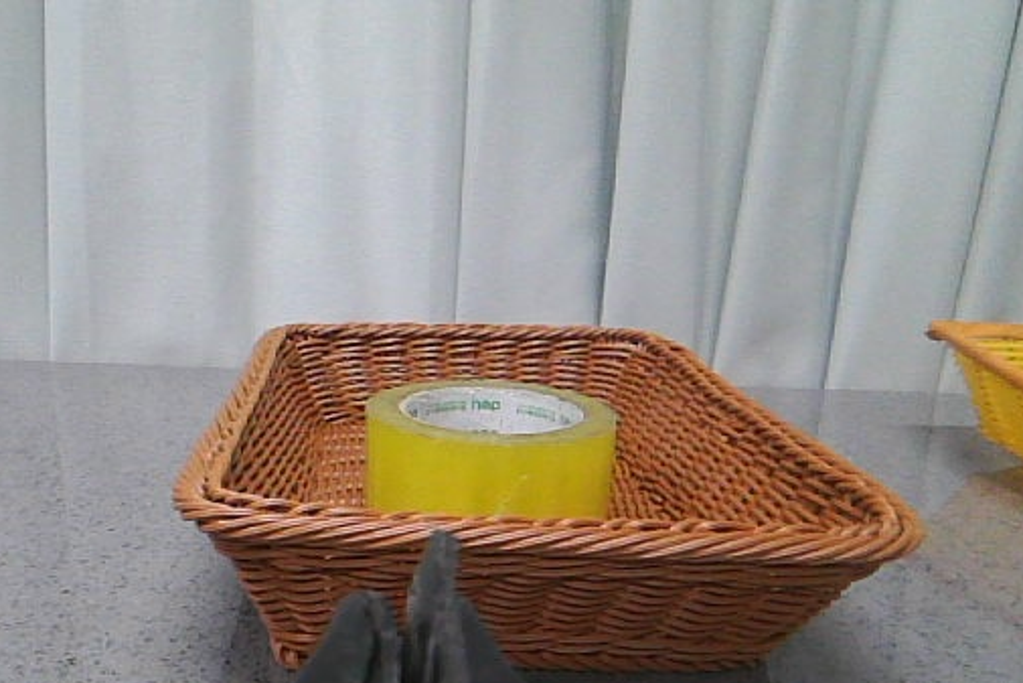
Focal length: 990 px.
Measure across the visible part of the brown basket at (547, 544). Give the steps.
Real size: about 24.1 cm
Opposite edges: (175, 494), (900, 499)
Size in the image = sqrt((900 - 175)^2 + (499 - 494)^2) = 725 px
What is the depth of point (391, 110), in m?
0.733
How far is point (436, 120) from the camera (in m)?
0.734
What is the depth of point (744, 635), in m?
0.332
